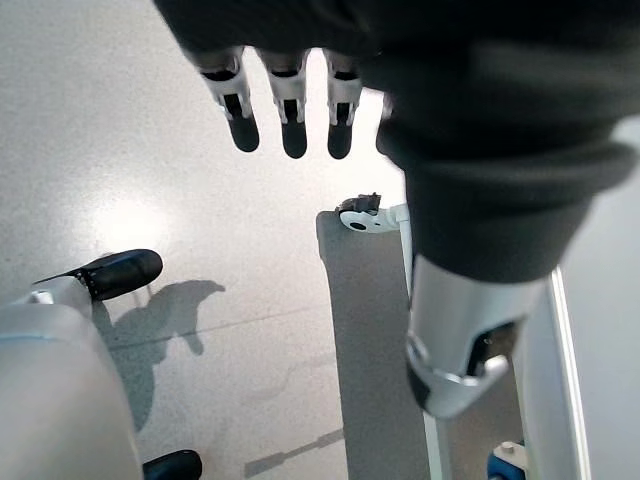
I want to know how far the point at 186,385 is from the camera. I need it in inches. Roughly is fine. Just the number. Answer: 23
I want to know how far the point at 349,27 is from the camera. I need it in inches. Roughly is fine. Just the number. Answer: 2
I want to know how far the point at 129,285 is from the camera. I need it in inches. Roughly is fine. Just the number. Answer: 21
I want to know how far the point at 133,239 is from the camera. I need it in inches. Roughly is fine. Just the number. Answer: 23
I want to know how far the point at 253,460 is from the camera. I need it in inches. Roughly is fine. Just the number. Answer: 24
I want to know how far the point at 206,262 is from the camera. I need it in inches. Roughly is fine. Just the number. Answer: 24
